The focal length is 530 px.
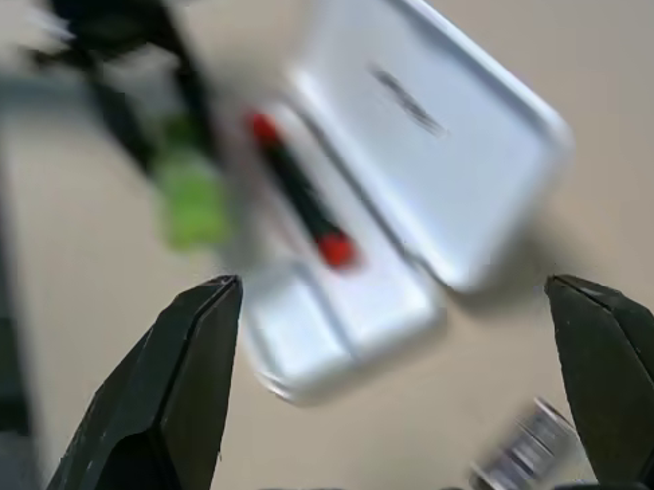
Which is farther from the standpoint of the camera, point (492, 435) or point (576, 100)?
point (576, 100)

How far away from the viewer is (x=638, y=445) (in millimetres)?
79

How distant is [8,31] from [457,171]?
0.397m

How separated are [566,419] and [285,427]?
11.4 cm

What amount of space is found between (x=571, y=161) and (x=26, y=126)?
0.342m

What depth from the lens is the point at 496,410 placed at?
0.690ft

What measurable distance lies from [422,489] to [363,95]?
0.193 metres

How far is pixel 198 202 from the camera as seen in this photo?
26.0 cm

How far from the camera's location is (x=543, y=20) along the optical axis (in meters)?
0.368

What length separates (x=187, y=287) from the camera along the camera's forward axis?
0.267 m

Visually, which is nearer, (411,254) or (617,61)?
(411,254)

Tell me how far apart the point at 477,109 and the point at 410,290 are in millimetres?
85

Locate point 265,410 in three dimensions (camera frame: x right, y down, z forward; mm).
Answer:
(-26, 70, 223)

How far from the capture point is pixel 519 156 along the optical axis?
197 mm

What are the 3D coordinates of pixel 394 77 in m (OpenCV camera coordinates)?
(0.033, -0.082, 0.258)

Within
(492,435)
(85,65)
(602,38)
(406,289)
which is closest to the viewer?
(492,435)

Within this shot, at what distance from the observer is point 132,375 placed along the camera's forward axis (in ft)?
0.298

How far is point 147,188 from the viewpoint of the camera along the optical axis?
313 mm

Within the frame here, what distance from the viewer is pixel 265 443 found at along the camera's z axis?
21.4 cm

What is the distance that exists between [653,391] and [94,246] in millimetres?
276

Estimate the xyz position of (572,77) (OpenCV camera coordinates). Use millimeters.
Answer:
(155, -106, 328)

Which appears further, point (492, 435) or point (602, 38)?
point (602, 38)

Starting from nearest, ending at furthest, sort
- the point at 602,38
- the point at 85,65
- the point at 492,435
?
the point at 492,435
the point at 85,65
the point at 602,38
